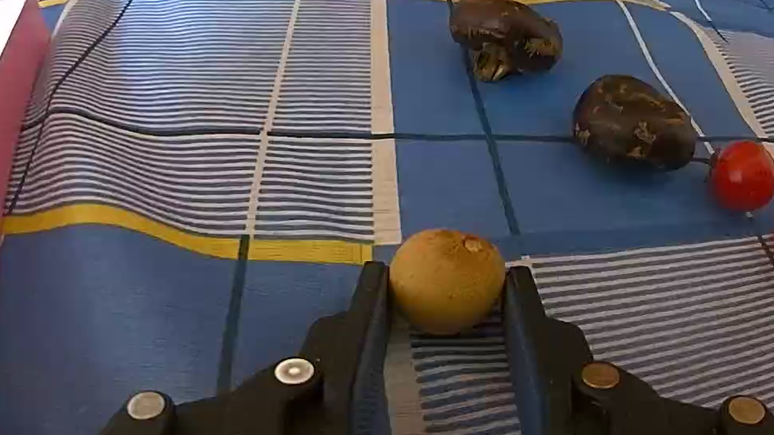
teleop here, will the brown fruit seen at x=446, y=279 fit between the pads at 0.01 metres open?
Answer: No
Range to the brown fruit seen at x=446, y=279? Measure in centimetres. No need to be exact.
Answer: It's roughly 11 centimetres from the lens.
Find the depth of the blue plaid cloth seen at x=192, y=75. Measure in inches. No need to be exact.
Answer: Estimated at 7 inches.
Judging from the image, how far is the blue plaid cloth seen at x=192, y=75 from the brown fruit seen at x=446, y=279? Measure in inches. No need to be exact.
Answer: Roughly 5 inches in a straight line.
